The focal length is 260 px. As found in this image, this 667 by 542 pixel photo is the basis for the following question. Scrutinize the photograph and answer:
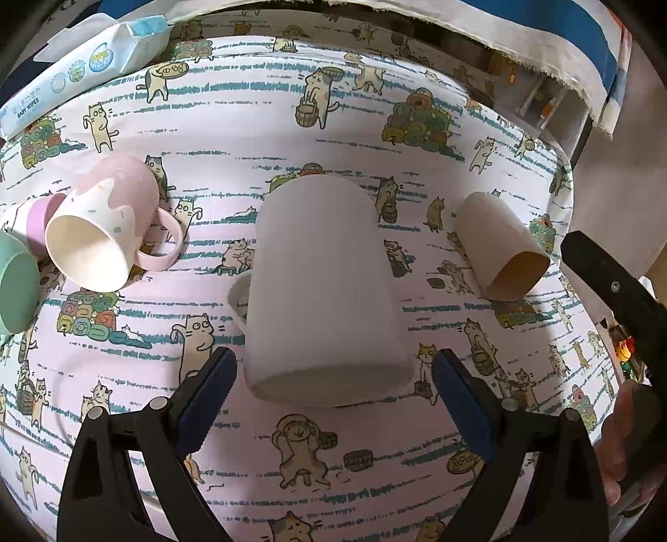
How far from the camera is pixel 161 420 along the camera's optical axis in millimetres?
56

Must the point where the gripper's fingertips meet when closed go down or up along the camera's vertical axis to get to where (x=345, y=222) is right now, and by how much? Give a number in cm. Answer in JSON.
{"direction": "up", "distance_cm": 6.3}

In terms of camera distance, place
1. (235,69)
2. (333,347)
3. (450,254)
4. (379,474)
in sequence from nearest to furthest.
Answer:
(333,347), (379,474), (235,69), (450,254)

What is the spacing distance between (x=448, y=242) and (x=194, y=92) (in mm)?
290

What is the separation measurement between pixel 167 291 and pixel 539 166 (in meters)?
0.46

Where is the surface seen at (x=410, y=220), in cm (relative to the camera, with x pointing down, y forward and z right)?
(-6.4, 26.9, 8.6)

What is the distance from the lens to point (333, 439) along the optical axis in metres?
0.12

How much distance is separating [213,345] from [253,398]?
0.04 m

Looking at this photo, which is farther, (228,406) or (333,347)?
(228,406)

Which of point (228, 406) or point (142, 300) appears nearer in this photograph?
point (228, 406)

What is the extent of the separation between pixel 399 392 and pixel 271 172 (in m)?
0.21

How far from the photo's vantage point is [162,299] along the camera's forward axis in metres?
0.16

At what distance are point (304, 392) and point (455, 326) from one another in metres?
0.14

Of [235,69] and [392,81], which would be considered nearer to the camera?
[235,69]

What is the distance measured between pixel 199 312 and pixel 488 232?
25.5 centimetres

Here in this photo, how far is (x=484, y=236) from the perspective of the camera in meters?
0.21

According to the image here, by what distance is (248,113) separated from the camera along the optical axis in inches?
6.45

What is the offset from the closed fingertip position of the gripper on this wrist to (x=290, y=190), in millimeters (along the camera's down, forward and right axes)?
(-85, 7, -23)

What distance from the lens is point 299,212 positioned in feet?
0.41

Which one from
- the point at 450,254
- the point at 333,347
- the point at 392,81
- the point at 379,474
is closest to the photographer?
the point at 333,347

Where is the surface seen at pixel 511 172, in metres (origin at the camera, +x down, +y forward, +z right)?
(-0.139, 0.253, 0.235)

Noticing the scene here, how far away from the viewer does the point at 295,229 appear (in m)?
0.12

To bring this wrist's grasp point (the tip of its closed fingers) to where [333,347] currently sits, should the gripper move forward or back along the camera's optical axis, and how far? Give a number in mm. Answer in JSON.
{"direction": "back", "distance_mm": 43}

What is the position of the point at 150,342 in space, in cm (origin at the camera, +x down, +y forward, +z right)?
(4.2, 13.4, -11.9)

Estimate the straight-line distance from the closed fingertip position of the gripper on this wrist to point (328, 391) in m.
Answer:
0.03

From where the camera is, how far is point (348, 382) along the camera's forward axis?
9.9 centimetres

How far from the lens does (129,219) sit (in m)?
0.13
